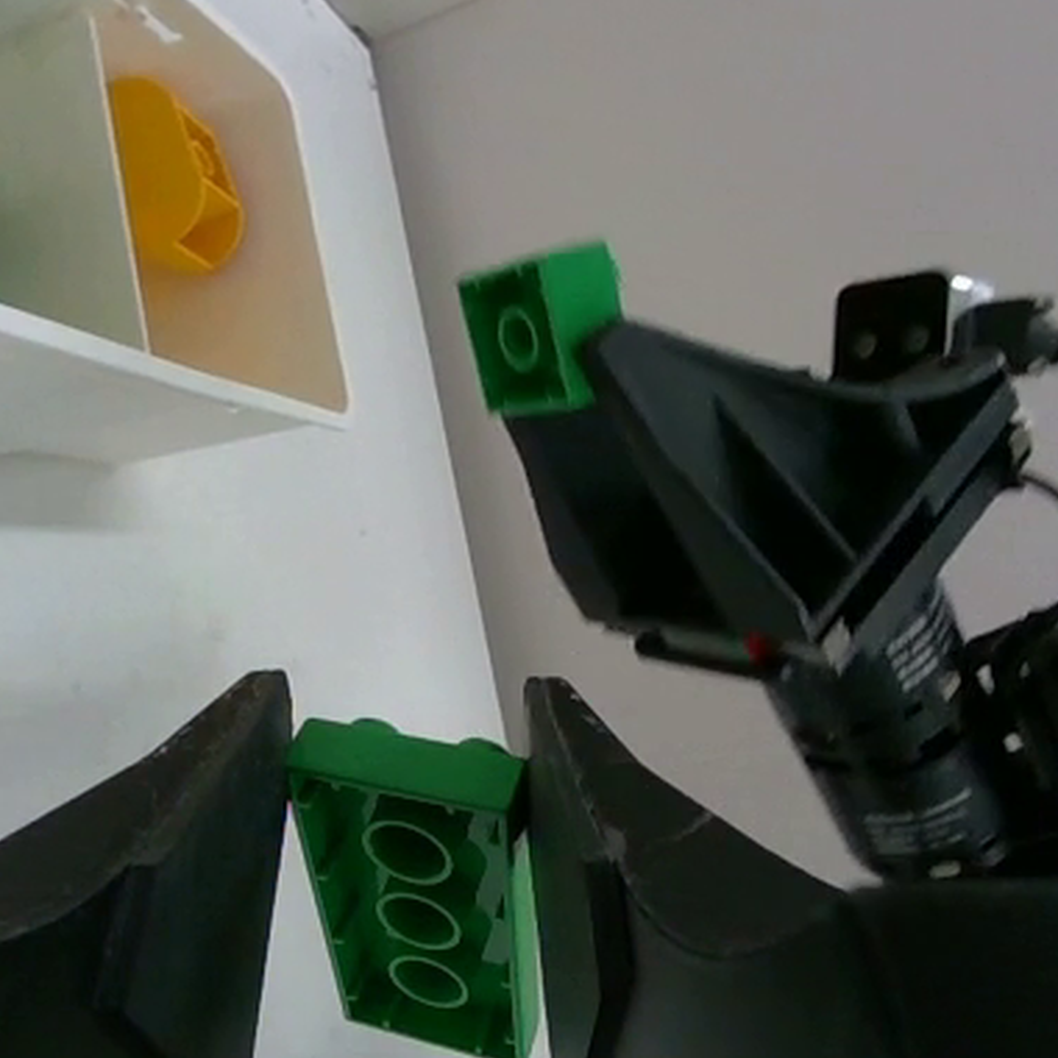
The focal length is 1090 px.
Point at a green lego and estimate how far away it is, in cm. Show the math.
Pixel: (544, 307)
Edge pixels: (533, 259), (569, 411)
Span in the image = sqrt((569 - 533)**2 + (411 - 259)**2) = 156 px
Real span ~ 3.2 cm
Distance = focal length * real span / span in the image = 1090 * 3.2 / 156 = 22.4 cm
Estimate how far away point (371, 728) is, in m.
0.15
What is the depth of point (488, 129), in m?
0.83
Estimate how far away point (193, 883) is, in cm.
9.1
